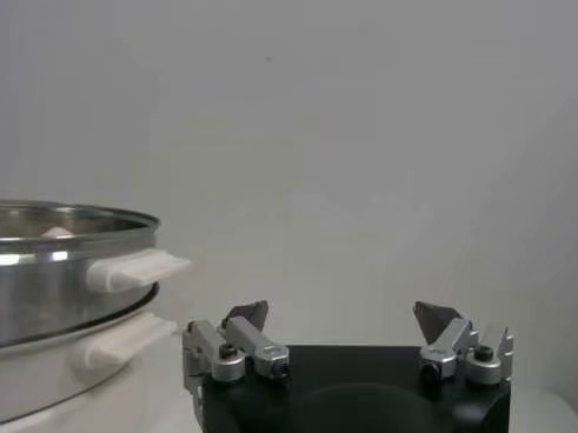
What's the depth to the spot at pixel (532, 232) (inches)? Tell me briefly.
Roughly 20 in from the viewpoint.
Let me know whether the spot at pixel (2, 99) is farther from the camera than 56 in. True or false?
false
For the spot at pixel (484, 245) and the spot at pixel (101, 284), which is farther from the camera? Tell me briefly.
It would be the spot at pixel (484, 245).
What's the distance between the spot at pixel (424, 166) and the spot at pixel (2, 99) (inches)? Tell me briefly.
29 in
